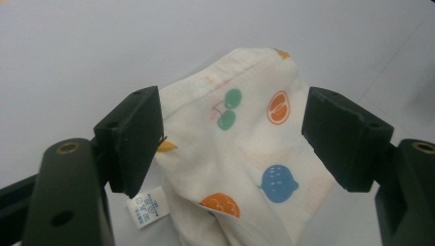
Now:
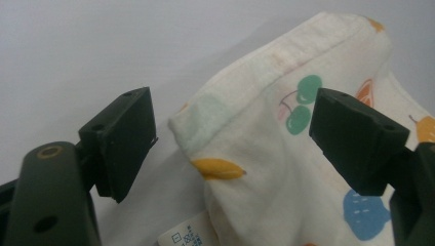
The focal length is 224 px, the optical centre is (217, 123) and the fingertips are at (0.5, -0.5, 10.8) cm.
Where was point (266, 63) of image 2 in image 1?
[200, 82]
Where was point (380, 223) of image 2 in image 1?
[290, 191]
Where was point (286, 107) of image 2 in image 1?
[217, 111]
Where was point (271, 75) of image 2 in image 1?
[204, 90]
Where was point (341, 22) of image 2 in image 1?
[250, 53]
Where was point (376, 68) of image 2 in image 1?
[286, 83]
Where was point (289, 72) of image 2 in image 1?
[218, 87]
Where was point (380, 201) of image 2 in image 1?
[290, 175]
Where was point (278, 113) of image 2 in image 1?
[211, 115]
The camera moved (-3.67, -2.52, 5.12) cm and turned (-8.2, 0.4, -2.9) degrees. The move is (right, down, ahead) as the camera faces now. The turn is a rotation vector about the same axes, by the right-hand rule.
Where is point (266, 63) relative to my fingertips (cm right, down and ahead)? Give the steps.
Same point in image 1: (200, 82)
Lens distortion: small
Corrected for the turn = (200, 82) rotated by (8.2, -0.4, 2.9) degrees = (201, 47)
Parallax in x = 201 − 266 = -65 px
Pixels from centre = 201 − 217 = -16 px
Depth = (focal length × move right − pixels from centre × move ahead) / parallax = (224 × (-3.67) − (-16) × 5.12) / (-65) = (-822.08 − (-81.92)) / (-65) = -740.16 / (-65) = 11.4 cm
Right of the camera = (x − centre x) × depth / focal length = (266 − 217) × 11.4 / 224 = 2.5 cm
Down from the camera = (y − centre y) × depth / focal length = (63 − 123) × 11.4 / 224 = -3.1 cm
From the fingertips = (right, down, depth) − fingertips = (2.5, -3.1, 11.4) − (0.5, -0.5, 10.8) = (2.0, -2.6, 0.6) cm
Between the fingers? no
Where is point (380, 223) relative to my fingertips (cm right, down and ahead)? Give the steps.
Same point in image 1: (290, 191)
Lens distortion: small
Corrected for the turn = (290, 191) rotated by (8.2, -0.4, 2.9) degrees = (283, 161)
Parallax in x = 283 − 380 = -97 px
Pixels from centre = 283 − 217 = 66 px
Depth = (focal length × move right − pixels from centre × move ahead) / parallax = (224 × (-3.67) − 66 × 5.12) / (-97) = (-822.08 − 337.92) / (-97) = -1160 / (-97) = 12.0 cm
Right of the camera ≈ 8.8 cm
Down from the camera ≈ 5.5 cm
From the fingertips = (right, down, depth) − fingertips = (8.8, 5.5, 12.0) − (0.5, -0.5, 10.8) = (8.3, 6.0, 1.2) cm
Between the fingers? no
